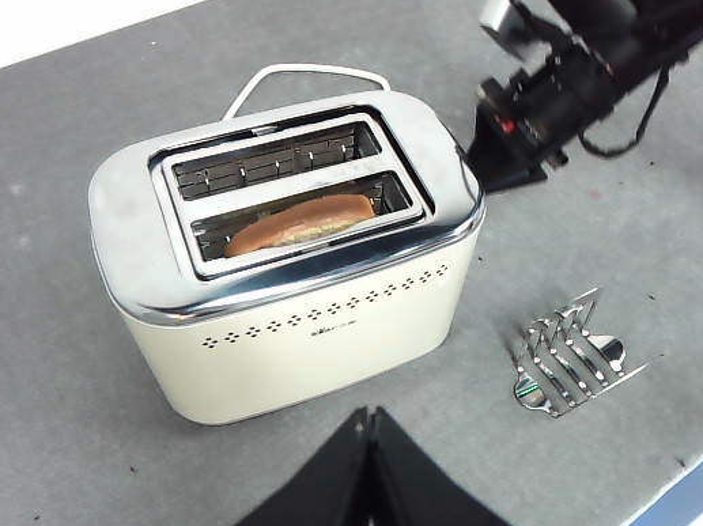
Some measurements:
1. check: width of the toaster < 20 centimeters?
No
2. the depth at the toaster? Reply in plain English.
I'd estimate 37.8 centimeters.
